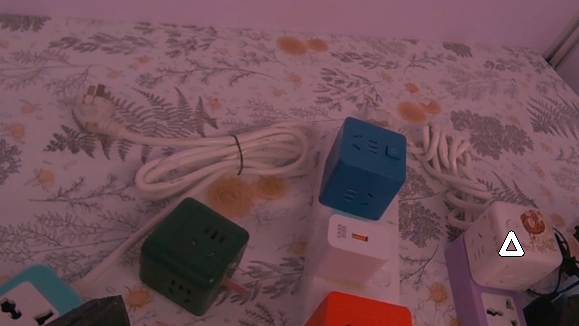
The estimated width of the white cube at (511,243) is eight centimetres.
